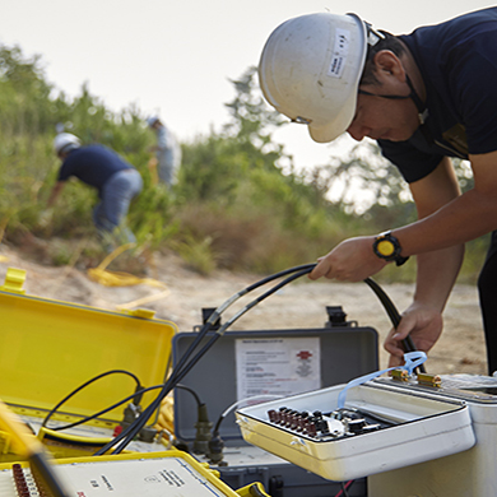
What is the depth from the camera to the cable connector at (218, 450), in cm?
166.2
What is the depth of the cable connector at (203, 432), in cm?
169.8
